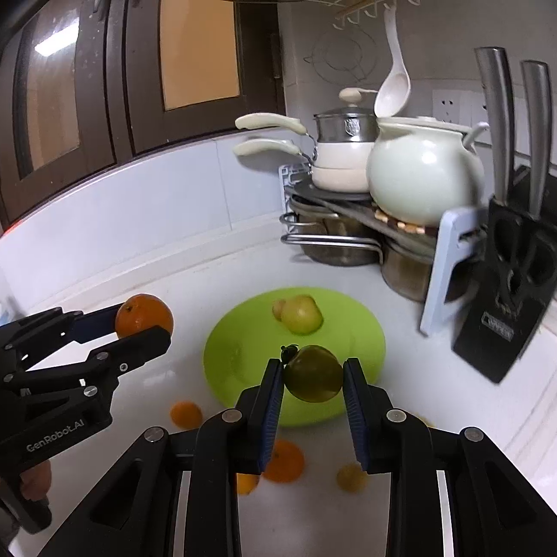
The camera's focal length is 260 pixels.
Looking at this photo, what's the depth of the plate (centimeters)? 33.9
Can you estimate how wide the olive-green fruit located at (312, 375) actually is (centimeters)? 2.6
To pick up the yellow fruit located at (300, 314), how wide is it across (centimeters)? 4.7
